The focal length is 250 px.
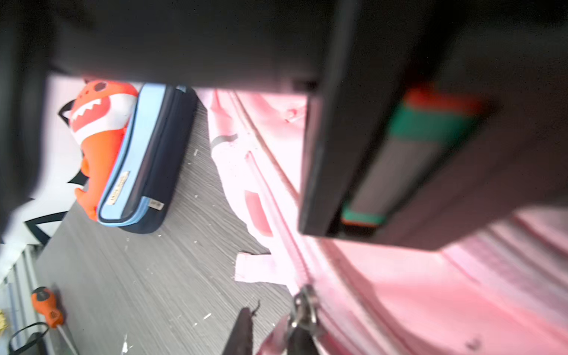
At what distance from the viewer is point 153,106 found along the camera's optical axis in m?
0.352

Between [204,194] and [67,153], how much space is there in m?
0.381

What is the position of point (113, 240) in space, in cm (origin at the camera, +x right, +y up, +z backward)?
(-26.0, -9.0, -37.3)

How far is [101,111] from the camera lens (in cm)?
37.6

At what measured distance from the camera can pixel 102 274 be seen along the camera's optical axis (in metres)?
0.360

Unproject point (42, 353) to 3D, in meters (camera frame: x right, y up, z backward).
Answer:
(-0.348, -0.238, -0.349)

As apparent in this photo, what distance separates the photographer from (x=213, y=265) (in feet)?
0.908

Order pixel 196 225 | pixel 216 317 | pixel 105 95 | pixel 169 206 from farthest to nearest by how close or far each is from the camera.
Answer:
pixel 105 95 → pixel 169 206 → pixel 196 225 → pixel 216 317

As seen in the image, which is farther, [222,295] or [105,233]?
[105,233]

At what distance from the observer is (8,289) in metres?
0.477

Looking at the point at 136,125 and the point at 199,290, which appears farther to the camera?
the point at 136,125

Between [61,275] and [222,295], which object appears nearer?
[222,295]

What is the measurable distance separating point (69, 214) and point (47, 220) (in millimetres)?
92

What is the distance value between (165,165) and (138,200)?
54mm

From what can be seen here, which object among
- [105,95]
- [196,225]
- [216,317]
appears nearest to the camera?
[216,317]

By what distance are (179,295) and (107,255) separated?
17.0cm

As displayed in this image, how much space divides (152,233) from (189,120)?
158 mm

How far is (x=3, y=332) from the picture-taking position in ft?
1.395

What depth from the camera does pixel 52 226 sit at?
510 mm

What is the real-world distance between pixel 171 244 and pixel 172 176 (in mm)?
85

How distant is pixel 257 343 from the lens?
0.745 ft

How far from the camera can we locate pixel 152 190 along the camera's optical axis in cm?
31.7

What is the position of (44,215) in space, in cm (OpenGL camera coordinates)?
(-49.5, -7.3, -49.9)
